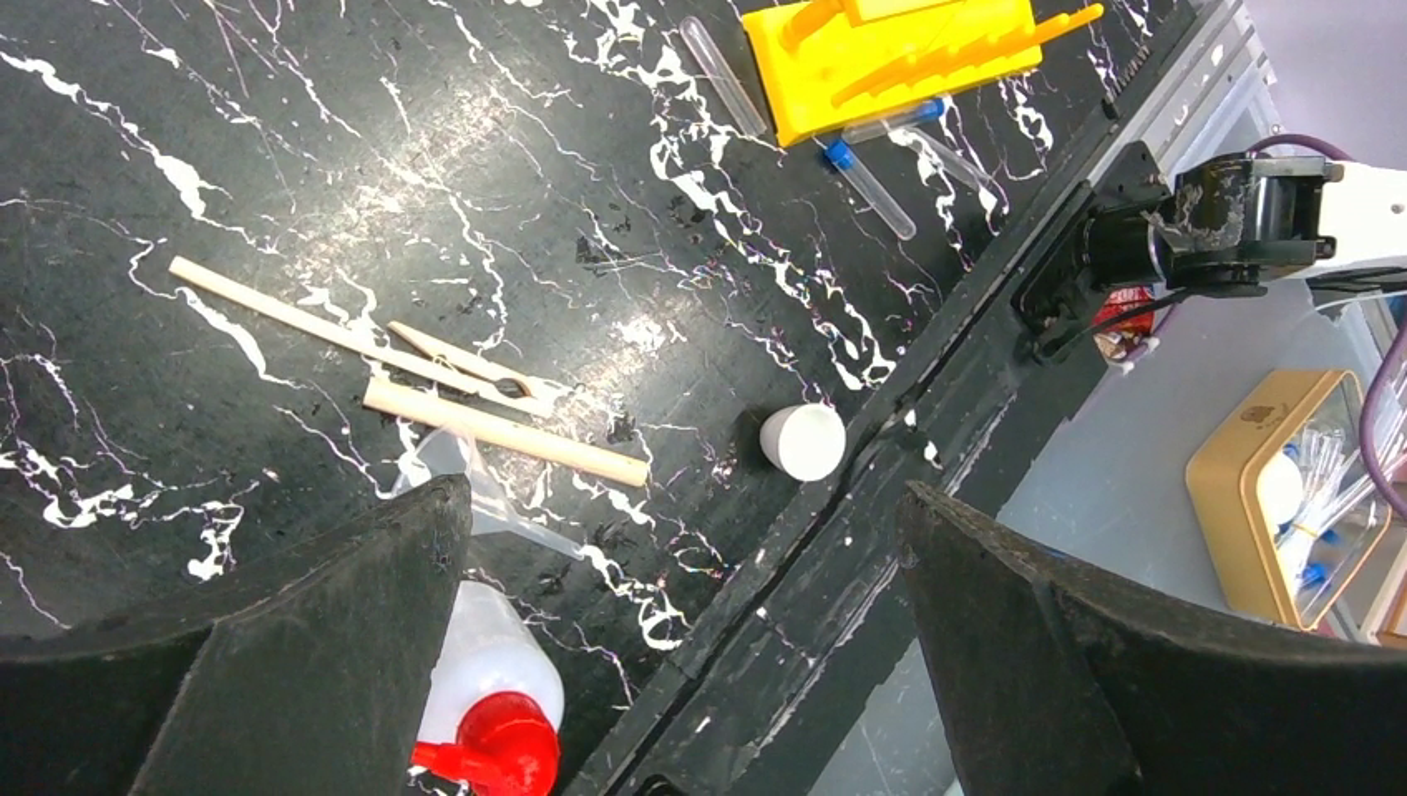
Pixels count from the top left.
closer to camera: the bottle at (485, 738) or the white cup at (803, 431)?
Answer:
the bottle
